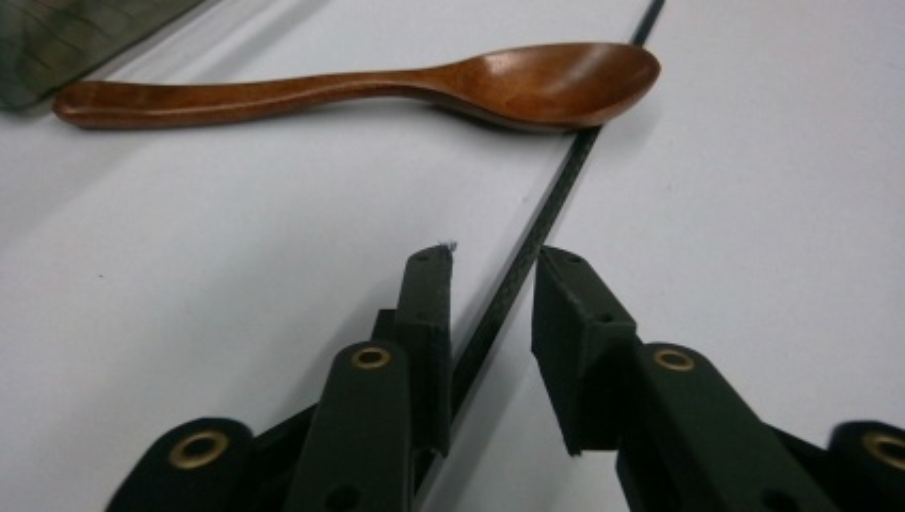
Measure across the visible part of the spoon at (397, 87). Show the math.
True size ≈ 17.9 cm
Edge pixels: (69, 87), (652, 87)
Size in the image = 652 - 69 = 583 px
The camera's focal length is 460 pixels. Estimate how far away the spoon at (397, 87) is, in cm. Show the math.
Distance from the camera = focal length · true size / size in the image = 460 · 17.9 / 583 = 14.1 cm
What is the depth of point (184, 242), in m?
0.13
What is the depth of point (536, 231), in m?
0.14
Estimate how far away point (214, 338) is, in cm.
11.5
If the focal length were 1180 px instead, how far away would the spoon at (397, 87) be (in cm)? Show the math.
Distance from the camera = focal length · true size / size in the image = 1180 · 17.9 / 583 = 36.2 cm
